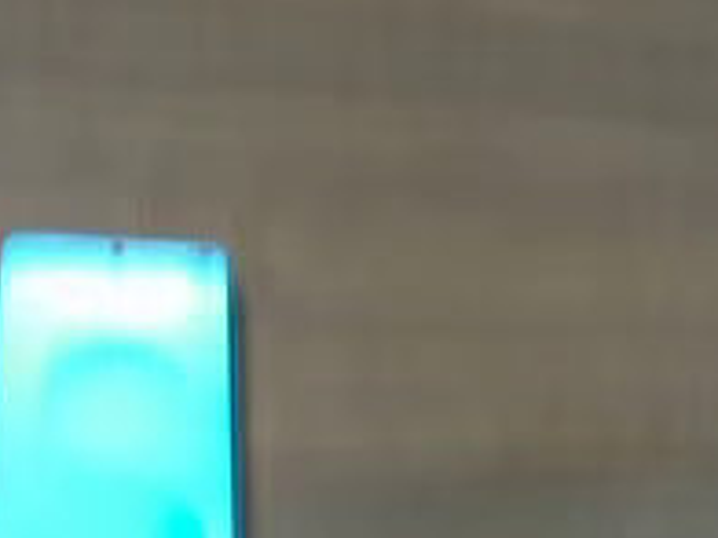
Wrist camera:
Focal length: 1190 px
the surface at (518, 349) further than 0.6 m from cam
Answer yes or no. no
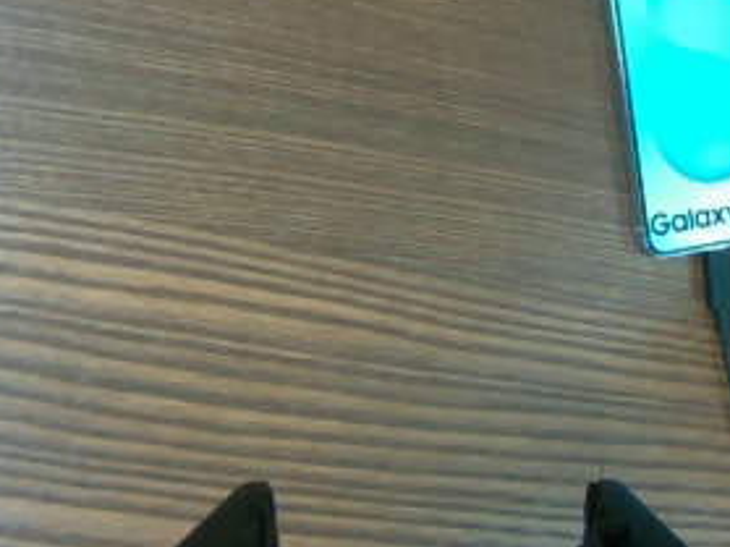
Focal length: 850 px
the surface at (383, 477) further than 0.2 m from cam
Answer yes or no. yes
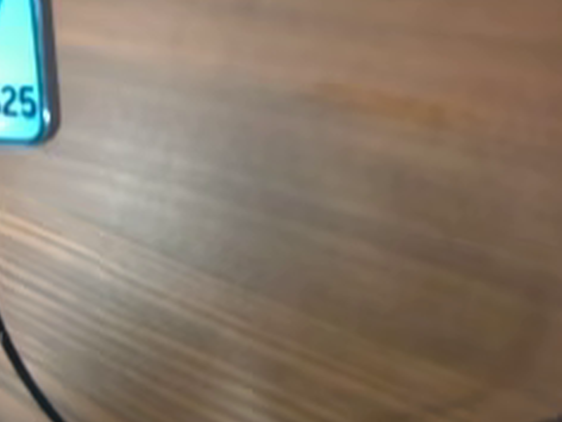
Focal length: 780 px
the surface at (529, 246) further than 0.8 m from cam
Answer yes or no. no
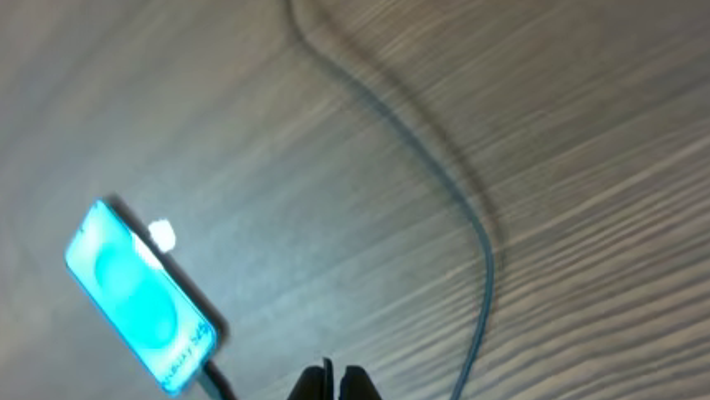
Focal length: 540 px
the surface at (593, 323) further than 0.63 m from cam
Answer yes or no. no
